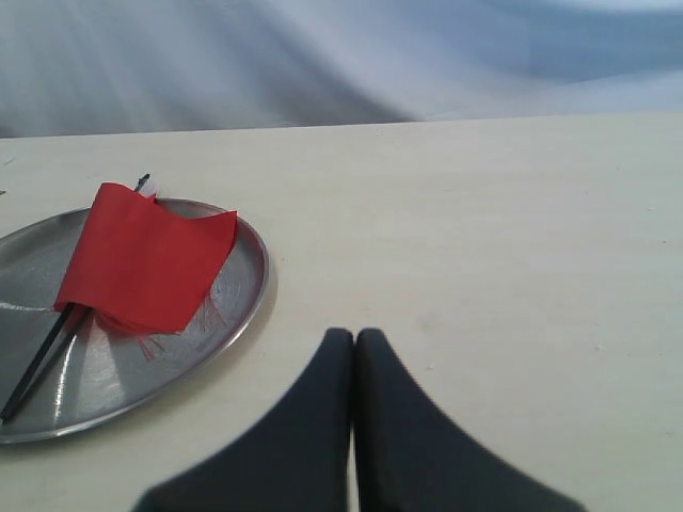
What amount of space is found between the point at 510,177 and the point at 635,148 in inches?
6.47

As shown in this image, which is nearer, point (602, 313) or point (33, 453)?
point (33, 453)

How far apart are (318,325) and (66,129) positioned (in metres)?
1.040

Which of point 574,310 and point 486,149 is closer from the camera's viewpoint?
point 574,310

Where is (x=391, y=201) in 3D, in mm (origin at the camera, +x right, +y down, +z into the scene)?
(52, -34, 536)

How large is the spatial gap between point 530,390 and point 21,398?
326 mm

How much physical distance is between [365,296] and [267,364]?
97 millimetres

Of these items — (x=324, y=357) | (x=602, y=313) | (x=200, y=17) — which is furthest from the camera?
(x=200, y=17)

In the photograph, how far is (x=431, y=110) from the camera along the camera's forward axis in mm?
1163

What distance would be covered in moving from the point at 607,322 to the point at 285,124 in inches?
36.07

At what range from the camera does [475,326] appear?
1.259 feet

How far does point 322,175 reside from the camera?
0.590m

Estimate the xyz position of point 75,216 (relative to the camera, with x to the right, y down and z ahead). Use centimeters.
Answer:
(-24.8, -1.8, 49.6)

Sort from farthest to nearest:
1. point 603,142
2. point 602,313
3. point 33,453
point 603,142 → point 602,313 → point 33,453

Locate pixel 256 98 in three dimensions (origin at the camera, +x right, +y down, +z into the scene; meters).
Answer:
(-0.183, -0.298, 1.154)

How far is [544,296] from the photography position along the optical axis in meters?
0.408

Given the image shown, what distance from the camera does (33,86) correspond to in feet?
3.732

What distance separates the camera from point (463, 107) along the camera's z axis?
1.158 metres

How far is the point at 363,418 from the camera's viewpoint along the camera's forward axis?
0.305 feet

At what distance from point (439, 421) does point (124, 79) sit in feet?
3.969

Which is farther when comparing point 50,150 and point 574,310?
point 50,150

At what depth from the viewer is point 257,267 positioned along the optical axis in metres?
0.435

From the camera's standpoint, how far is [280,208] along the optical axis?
53.4 cm
